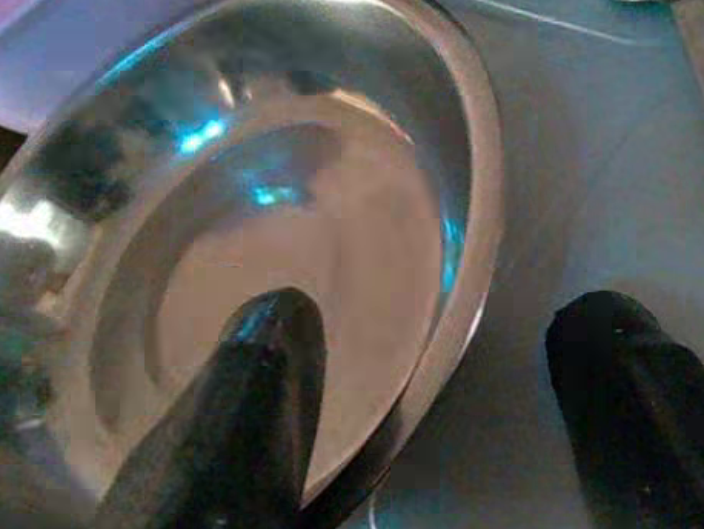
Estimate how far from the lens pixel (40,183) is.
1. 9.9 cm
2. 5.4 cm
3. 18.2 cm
3. 18.2 cm
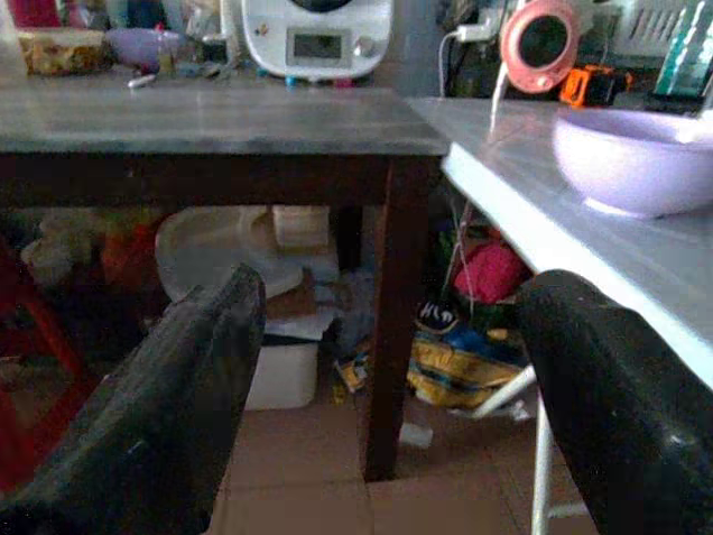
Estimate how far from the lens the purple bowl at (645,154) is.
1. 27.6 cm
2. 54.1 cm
1. 27.6 cm
